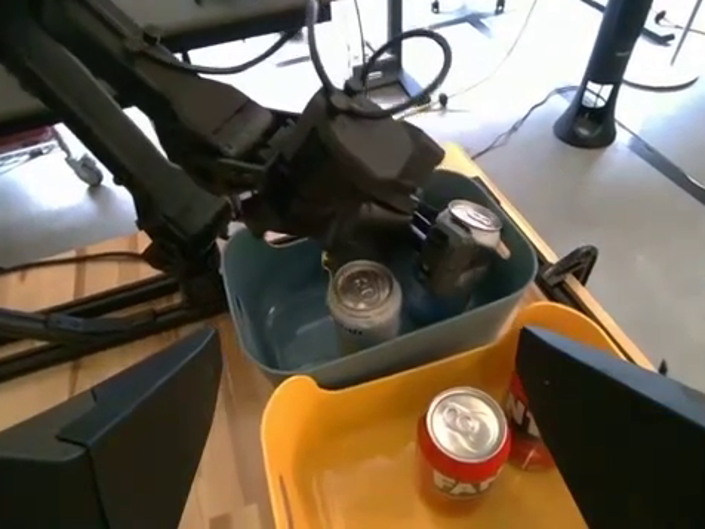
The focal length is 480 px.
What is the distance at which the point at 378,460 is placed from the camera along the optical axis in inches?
17.36

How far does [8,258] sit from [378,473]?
1853 millimetres

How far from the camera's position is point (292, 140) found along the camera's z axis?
34.1 cm

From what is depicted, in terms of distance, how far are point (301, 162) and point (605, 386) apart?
0.918 feet

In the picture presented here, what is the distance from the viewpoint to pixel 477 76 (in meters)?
2.492

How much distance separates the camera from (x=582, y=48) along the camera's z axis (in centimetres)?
257.5

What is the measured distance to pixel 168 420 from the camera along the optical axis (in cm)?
7.7

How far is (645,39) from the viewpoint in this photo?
2.596 m

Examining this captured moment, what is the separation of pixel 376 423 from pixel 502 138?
192.8 cm

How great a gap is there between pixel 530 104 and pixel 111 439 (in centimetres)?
250.7

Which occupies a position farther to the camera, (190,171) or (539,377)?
(190,171)

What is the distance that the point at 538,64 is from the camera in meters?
2.510

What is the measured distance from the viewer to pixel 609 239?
1.724m

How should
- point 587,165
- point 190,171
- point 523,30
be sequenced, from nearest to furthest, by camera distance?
point 190,171 < point 587,165 < point 523,30

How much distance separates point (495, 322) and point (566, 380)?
344mm

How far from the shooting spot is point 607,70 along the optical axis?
6.232ft

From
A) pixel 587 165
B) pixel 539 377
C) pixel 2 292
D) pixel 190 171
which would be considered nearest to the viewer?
pixel 539 377

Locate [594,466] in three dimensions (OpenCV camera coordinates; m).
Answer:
(0.041, 0.034, 0.082)

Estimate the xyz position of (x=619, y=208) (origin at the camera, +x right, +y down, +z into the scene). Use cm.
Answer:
(98.7, -20.8, 181.8)

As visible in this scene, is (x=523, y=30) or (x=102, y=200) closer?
(x=102, y=200)

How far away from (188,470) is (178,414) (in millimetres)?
14

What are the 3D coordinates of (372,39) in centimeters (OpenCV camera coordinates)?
(10.4, -121.6, 259.6)

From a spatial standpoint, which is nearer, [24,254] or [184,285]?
[184,285]
